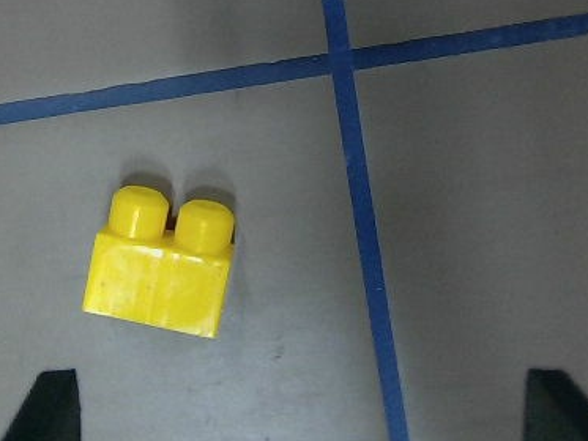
Measured left/right from the fingertips, the yellow block at column 160, row 276 sits 5.3 cm to the left.
The yellow block at column 160, row 276 lies ahead of the gripper tips, along the gripper axis, by 16.8 cm.
